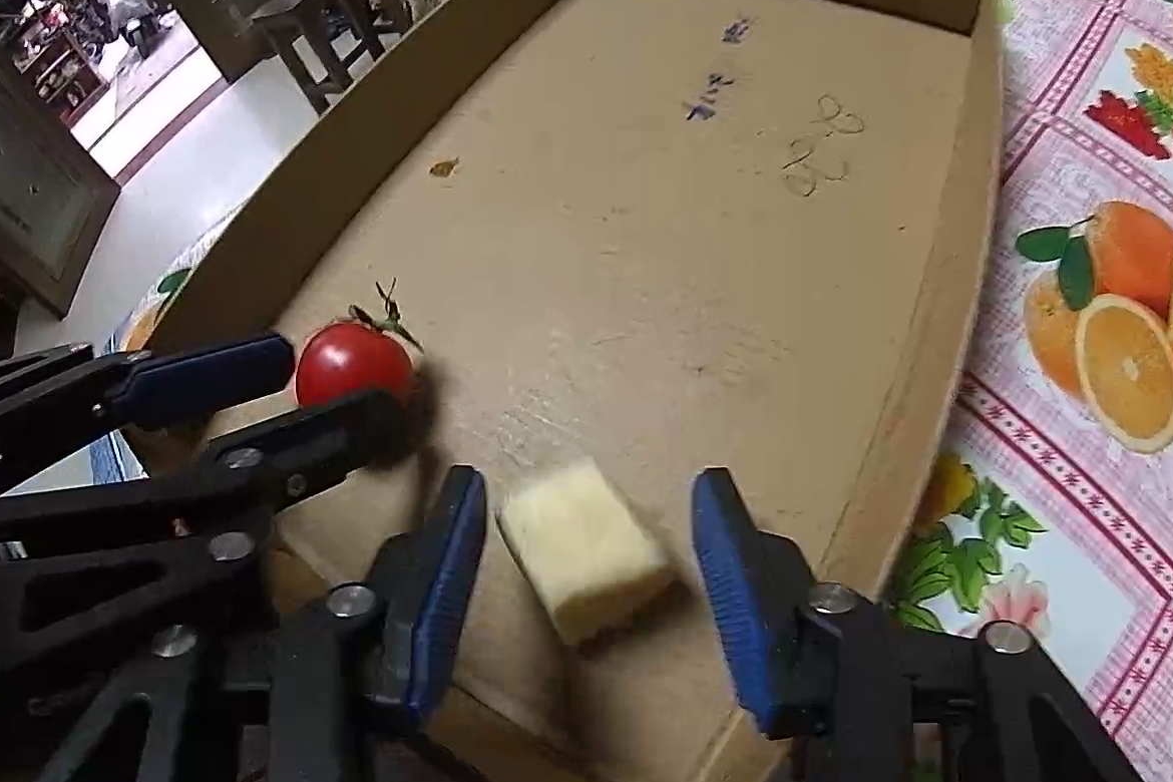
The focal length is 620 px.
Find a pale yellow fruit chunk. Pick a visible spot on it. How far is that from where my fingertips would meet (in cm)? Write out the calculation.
Where the fingertips would meet: pixel (590, 494), depth ≈ 12.9 cm
Pale yellow fruit chunk: pixel (584, 552), depth ≈ 11.0 cm
Forward = object depth - fingertip depth = 11.0 - 12.9 = -1.9 cm
Right of the fingertips ≈ -0.1 cm
Down from the fingertips ≈ 0.6 cm
Distance = √(forward² + right² + down²) = √((-1.9)² + (-0.1)² + 0.6²) = 2.0 cm
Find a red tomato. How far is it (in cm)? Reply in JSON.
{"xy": [354, 364], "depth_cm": 14.8}
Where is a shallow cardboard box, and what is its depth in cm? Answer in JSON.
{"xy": [970, 197], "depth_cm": 13.6}
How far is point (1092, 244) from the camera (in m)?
0.144
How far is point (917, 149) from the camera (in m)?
0.176
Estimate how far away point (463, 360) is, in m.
0.173
